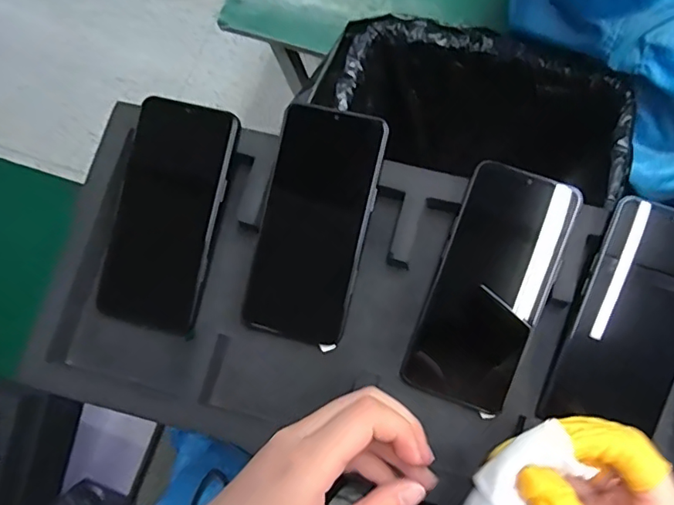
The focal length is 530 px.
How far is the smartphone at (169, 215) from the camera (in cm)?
39.9
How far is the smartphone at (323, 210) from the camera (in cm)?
38.7
